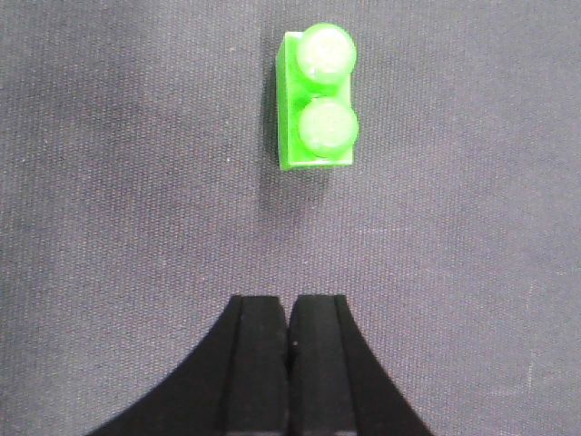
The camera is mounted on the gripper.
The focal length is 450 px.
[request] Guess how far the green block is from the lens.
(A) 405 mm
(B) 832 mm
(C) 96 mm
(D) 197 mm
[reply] (D) 197 mm
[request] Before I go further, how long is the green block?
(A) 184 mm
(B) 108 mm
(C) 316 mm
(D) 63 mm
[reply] (D) 63 mm
